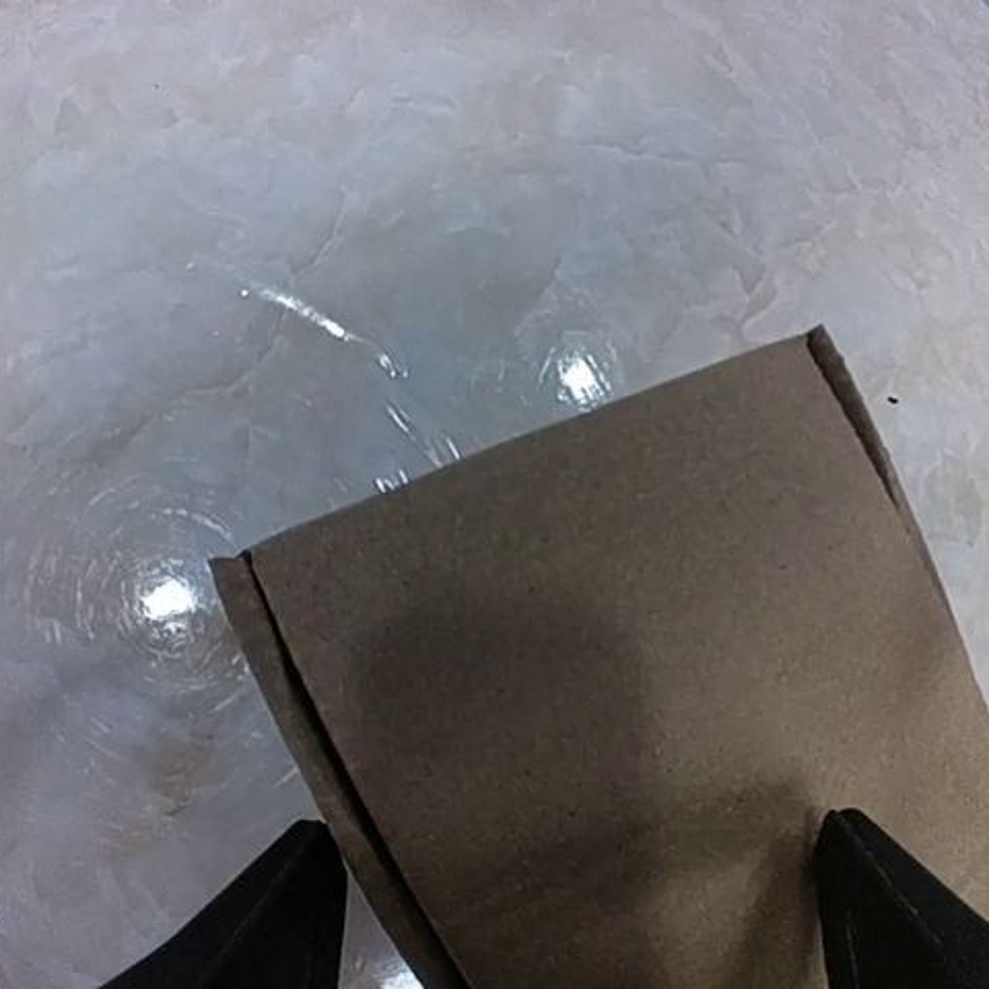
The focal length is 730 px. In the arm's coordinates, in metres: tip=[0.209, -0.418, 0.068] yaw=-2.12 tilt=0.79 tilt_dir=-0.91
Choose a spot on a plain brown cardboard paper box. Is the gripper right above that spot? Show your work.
Plain brown cardboard paper box: at (580, 674)
Spot straight below the gripper: (575, 855)
Offset right in the picture ≈ -0.002 m
Offset up in the picture ≈ 0.026 m
Picture right, in the arm's axes = (cos(yaw), sin(yaw)) = (cos(-2.12), sin(-2.12)) = (-0.522, -0.853)
Picture up, in the arm's axes = (-sin(yaw), cos(yaw)) = (0.853, -0.522)
Move = offset right * picture right + offset up * picture up = -0.002 * (-0.522, -0.853) + 0.026 * (0.853, -0.522) = (0.023, -0.012) m
Target = tip + move = (0.209, -0.418) + (0.023, -0.012) = (0.232, -0.430) m
Distance to move = sqrt(0.023^2 + (-0.012)^2) = 0.026 m
Lined up (within 0.02 m)? 0.026 >= 0.02, so no
